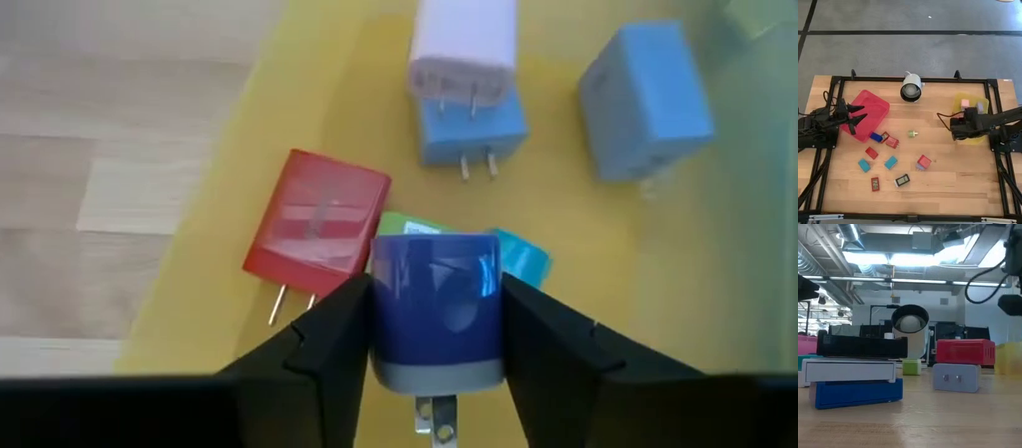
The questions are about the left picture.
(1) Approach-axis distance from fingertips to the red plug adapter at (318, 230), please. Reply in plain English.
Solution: That'd be 51 millimeters.
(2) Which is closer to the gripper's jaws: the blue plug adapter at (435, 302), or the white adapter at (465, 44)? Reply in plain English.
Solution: It's the blue plug adapter that's closer.
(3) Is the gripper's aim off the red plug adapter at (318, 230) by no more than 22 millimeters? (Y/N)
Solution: N
